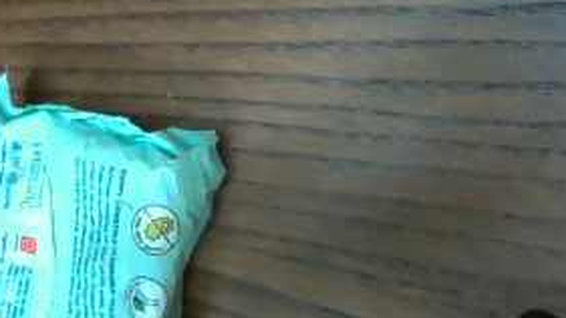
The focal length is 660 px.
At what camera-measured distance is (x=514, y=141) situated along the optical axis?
0.17 meters

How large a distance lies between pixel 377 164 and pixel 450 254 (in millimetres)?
29

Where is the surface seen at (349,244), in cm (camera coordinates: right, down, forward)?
(1.7, 2.3, 18.2)

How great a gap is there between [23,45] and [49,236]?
0.07m

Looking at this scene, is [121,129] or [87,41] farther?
[87,41]

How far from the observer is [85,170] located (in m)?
0.17

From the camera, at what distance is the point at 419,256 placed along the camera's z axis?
0.585 ft

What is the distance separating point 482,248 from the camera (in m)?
0.17

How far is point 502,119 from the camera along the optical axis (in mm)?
170

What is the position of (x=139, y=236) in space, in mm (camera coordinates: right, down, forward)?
(-37, 20, 166)

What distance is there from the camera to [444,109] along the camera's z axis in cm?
17.3

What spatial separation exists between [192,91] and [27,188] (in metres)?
0.06

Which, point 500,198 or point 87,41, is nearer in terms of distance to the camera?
point 500,198

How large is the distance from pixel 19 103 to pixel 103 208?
2.39 inches

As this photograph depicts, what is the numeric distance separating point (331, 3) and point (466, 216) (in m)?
0.07

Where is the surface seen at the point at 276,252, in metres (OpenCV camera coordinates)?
(-0.002, 0.026, 0.187)

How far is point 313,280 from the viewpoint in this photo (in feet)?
0.61

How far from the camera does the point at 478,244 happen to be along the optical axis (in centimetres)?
17.4

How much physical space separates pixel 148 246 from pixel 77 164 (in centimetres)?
3.0

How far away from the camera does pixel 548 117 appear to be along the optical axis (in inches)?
6.61

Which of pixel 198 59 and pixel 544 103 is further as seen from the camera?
pixel 198 59
